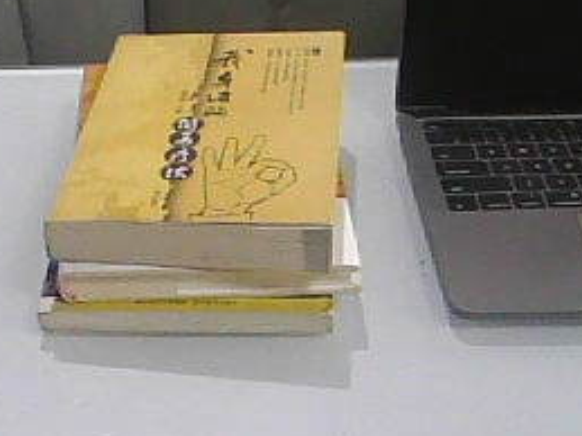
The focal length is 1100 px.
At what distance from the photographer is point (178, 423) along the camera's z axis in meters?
0.518

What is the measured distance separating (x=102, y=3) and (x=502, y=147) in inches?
19.41

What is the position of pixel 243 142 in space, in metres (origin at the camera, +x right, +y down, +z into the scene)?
(-0.026, -0.041, 0.601)

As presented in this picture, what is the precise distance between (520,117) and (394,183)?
107 mm

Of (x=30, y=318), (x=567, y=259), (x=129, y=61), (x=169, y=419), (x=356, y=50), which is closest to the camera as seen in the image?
(x=169, y=419)

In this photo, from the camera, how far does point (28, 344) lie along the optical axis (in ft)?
1.833

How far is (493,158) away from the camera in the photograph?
27.67 inches

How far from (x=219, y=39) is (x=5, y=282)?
0.213m

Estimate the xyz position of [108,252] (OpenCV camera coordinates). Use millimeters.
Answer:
(-92, 17, 552)

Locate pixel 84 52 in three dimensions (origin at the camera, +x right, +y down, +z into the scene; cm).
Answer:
(-20.0, -16.0, 106.4)

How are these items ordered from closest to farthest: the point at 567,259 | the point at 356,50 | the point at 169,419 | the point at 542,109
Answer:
the point at 169,419 < the point at 567,259 < the point at 542,109 < the point at 356,50

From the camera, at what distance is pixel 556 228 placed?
642mm

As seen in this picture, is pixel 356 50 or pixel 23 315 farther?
pixel 356 50

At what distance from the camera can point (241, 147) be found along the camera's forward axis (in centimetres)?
59.6

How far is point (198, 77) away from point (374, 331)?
0.193 meters

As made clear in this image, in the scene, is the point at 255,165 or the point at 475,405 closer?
the point at 475,405

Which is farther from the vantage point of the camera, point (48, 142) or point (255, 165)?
point (48, 142)

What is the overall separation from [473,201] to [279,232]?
0.166m

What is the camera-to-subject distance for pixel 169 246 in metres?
0.549

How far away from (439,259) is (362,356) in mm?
84

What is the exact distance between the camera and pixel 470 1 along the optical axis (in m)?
0.719

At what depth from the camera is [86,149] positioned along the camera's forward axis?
23.52 inches

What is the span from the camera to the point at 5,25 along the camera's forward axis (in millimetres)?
1011
